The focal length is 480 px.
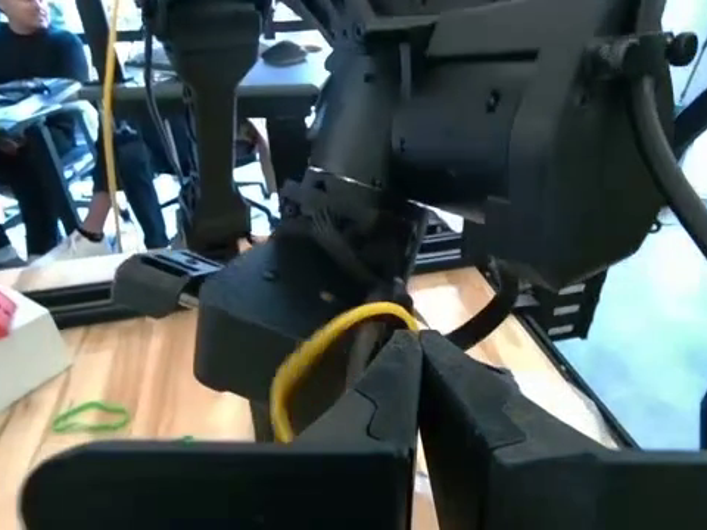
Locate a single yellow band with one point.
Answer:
[318,343]

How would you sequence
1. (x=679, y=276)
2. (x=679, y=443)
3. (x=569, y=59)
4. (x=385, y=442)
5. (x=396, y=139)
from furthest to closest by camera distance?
(x=679, y=276), (x=679, y=443), (x=396, y=139), (x=569, y=59), (x=385, y=442)

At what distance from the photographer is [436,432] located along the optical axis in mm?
81

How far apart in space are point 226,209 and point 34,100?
1.67m

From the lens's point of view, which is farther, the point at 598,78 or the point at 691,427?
the point at 691,427

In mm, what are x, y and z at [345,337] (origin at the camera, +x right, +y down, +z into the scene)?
(-2, 21, 137)

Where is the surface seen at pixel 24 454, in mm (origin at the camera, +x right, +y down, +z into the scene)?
(-313, 180, 461)

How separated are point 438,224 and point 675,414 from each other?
901 mm

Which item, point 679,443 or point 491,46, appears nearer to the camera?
point 491,46

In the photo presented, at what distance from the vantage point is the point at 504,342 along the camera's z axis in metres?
0.56

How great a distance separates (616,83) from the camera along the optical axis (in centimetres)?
11.8

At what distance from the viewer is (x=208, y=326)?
143 millimetres

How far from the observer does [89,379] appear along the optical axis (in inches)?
21.35

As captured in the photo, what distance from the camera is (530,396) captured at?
47.7cm

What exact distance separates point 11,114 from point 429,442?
6.504 feet

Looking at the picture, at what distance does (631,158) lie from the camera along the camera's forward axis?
0.417ft

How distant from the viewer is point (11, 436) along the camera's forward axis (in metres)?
0.48

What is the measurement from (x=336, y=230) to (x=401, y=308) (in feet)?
0.15
